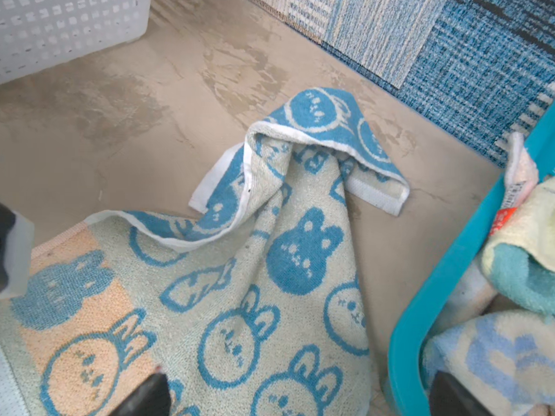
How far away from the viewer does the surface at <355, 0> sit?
Depth: 41.1 centimetres.
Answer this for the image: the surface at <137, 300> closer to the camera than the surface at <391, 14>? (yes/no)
yes
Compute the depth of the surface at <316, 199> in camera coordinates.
It's 26.9 centimetres away.
